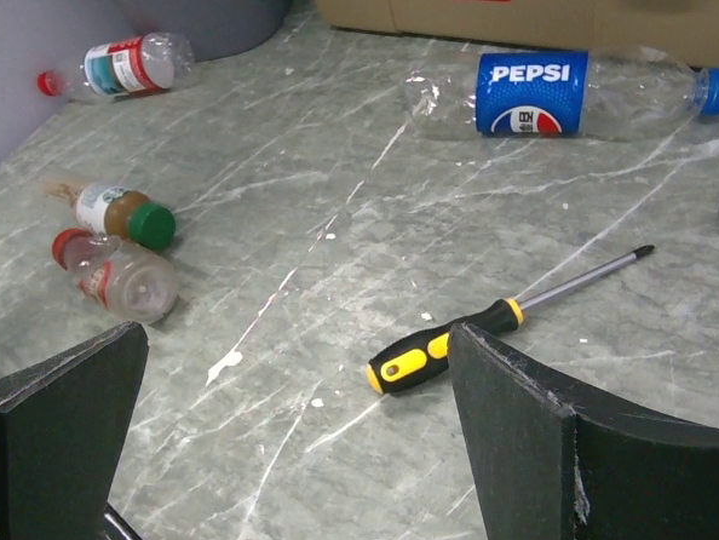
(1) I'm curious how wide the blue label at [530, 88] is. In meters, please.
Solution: 0.075 m
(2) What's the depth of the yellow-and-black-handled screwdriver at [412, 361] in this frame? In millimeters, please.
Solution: 317 mm
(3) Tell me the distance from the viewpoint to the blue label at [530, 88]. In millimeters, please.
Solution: 388 mm
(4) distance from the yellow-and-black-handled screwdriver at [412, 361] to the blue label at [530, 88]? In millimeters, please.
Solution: 227 mm
